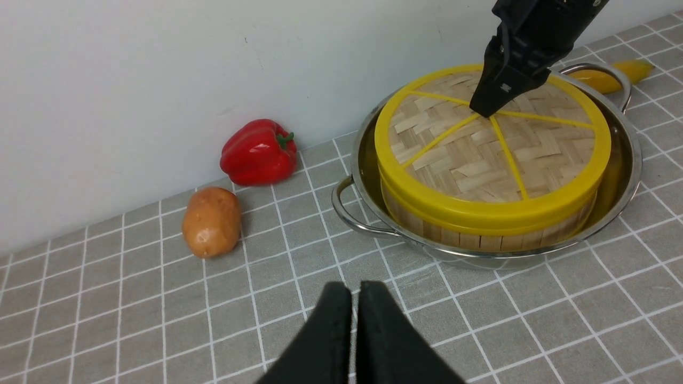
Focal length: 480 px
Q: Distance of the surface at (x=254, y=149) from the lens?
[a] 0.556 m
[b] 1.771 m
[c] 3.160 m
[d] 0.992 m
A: [a] 0.556 m
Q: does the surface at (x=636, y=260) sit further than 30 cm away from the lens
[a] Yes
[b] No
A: [a] Yes
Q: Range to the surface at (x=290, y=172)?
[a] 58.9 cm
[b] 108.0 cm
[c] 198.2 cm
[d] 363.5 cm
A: [a] 58.9 cm
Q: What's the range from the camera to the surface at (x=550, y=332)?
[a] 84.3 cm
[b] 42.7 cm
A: [b] 42.7 cm
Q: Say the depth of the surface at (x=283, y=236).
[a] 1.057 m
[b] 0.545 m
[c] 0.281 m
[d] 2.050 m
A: [b] 0.545 m
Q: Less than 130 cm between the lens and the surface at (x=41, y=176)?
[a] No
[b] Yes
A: [b] Yes
